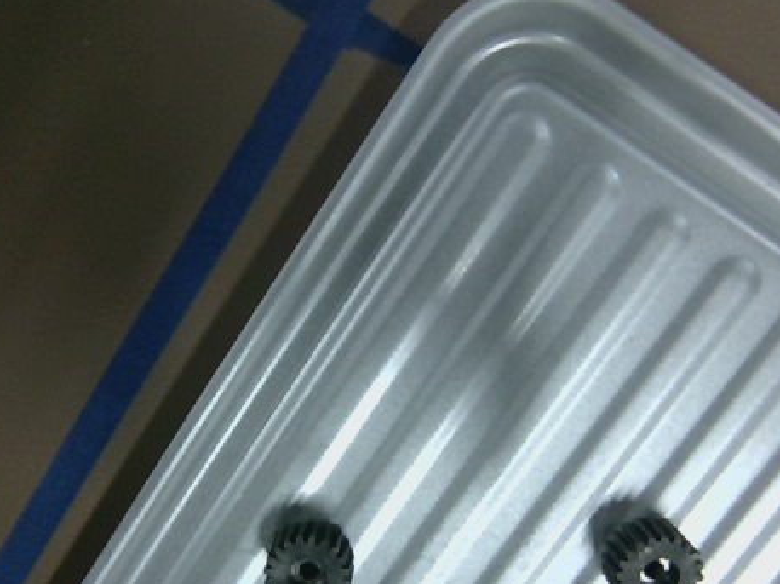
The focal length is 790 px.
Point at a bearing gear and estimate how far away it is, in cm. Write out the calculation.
Location: (309, 569)
Opposite edges: (264, 569), (351, 569)
Span in the image = 351 − 264 = 87 px
Real span ≈ 2.1 cm
Distance from the camera = focal length × real span ÷ span in the image = 790 × 2.1 ÷ 87 = 19.1 cm
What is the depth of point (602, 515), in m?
0.197
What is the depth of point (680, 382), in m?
0.191
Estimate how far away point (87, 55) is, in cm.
18.8
